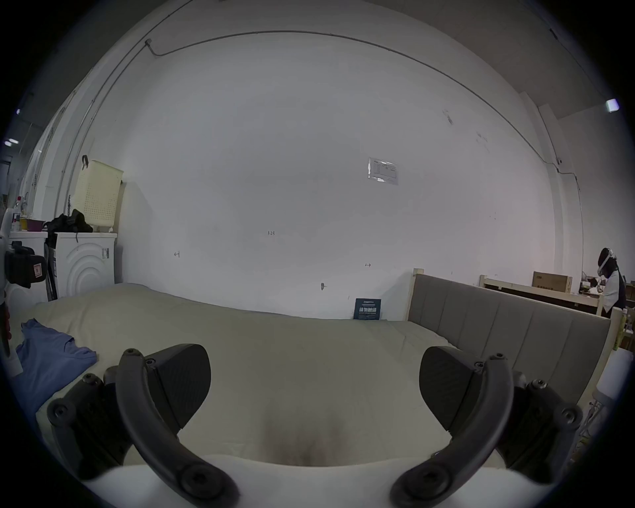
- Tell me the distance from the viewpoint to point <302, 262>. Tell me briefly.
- Somewhere near 1.118 m.
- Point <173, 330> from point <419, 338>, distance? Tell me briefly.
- Around 1.110 m.
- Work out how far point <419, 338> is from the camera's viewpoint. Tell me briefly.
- About 0.770 m from the camera.
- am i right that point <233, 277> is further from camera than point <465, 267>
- Nope.
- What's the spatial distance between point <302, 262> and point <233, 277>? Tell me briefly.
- approx 0.436 m
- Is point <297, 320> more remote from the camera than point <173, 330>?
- Yep.
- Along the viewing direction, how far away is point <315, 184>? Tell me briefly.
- 1.108 m from the camera.
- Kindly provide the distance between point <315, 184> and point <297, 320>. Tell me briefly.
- About 0.808 m, straight-line.
